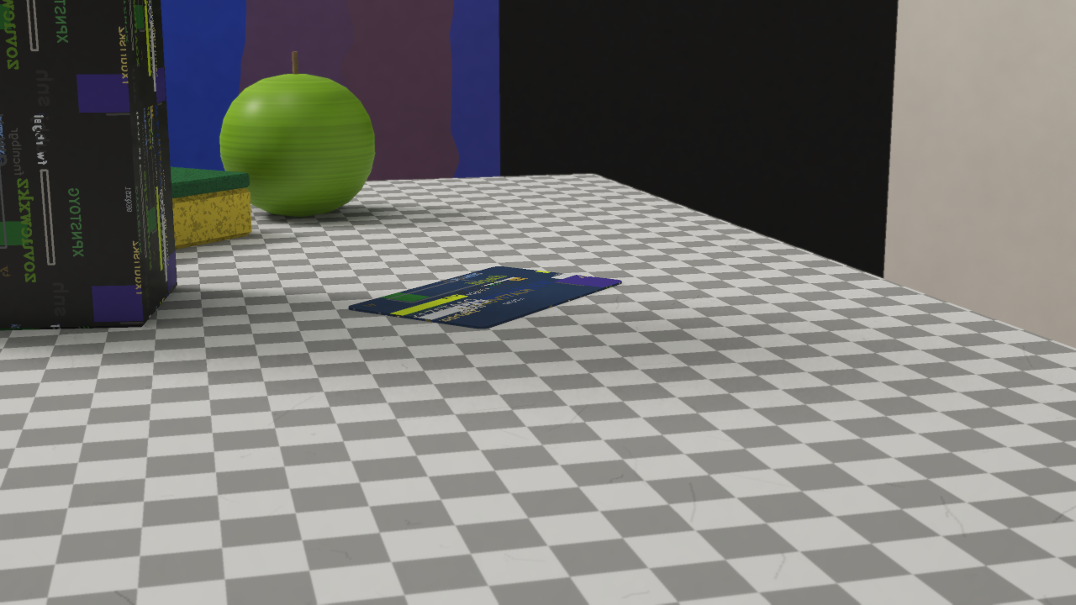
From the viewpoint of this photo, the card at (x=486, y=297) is 0.436 m away.
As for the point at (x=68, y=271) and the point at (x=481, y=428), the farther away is the point at (x=68, y=271).
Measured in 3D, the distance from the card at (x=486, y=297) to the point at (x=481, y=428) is 0.142 m.
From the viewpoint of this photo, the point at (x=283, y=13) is 1.020 m away.
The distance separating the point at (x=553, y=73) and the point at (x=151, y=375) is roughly 3.850 m.
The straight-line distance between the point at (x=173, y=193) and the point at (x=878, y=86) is 3.317 m.
